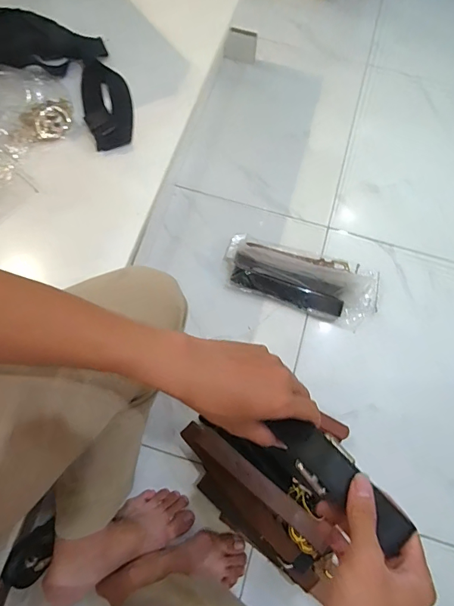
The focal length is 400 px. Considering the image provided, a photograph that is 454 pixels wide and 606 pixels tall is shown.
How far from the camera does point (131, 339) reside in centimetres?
32.1

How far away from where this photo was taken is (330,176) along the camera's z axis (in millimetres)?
1052

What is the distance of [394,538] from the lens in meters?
0.33

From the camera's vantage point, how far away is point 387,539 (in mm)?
331

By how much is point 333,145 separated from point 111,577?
109.6 cm

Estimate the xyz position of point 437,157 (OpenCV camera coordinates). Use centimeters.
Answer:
(58.0, -40.2, 109.7)

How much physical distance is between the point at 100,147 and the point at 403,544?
660 mm

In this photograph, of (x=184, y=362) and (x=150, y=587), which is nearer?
(x=184, y=362)

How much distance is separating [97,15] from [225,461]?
3.156ft

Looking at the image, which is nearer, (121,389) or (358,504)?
(358,504)

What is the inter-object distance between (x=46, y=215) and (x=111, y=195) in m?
0.10

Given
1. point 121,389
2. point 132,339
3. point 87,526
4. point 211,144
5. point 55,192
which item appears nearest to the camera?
point 132,339

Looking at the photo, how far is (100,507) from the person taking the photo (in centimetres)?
57.0

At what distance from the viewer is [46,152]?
2.114 ft

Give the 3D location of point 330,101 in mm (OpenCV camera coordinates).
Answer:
(304, -590, 1162)

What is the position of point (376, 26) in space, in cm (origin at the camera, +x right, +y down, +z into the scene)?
(47.9, -88.3, 127.0)

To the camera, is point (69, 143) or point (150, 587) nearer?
point (150, 587)

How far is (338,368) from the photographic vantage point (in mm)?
863

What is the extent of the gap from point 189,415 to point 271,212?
51.9 centimetres

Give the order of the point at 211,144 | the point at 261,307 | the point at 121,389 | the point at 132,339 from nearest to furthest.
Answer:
the point at 132,339
the point at 121,389
the point at 261,307
the point at 211,144

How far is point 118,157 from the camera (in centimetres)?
65.0

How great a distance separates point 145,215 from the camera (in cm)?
62.6

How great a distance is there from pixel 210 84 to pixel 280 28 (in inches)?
12.12
